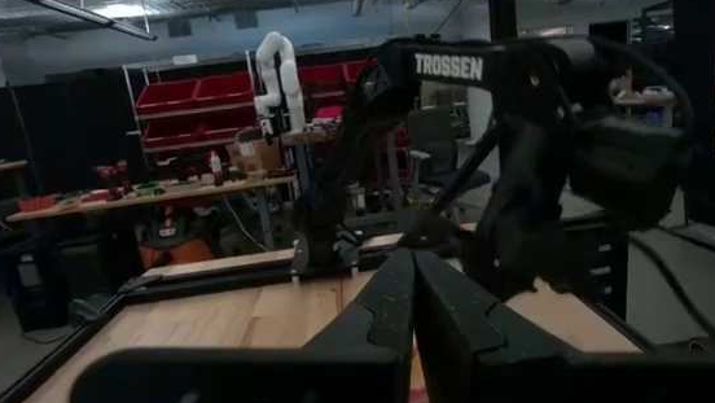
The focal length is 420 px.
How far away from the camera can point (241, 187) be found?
292.0 cm

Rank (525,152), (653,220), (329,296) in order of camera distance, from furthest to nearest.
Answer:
(329,296) → (525,152) → (653,220)

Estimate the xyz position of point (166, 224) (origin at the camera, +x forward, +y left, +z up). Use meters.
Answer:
(2.975, 1.322, -0.162)

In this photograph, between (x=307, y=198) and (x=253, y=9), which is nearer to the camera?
(x=307, y=198)

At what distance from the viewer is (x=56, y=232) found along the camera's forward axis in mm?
3025

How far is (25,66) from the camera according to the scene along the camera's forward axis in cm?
485.6

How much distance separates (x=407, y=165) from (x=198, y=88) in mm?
1995

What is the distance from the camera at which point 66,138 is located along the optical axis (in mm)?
4020

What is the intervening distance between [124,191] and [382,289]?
3.471m

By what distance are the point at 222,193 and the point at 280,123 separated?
62.9 cm

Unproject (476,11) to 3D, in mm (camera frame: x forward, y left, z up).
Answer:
(5007, -1448, 2323)

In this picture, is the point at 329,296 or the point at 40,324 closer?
the point at 329,296

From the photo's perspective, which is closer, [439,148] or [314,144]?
[314,144]

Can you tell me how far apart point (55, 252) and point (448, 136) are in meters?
2.905

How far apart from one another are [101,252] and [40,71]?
10.929ft

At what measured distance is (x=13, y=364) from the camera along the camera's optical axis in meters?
2.393

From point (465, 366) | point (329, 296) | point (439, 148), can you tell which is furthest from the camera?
point (439, 148)

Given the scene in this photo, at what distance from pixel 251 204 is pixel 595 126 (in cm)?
331.0

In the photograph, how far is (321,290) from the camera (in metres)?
0.730

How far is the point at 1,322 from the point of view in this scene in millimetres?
2978

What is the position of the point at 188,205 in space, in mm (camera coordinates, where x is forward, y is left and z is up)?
(3120, 1228, -29)

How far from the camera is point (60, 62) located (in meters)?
4.893

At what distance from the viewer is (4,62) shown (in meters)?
4.837
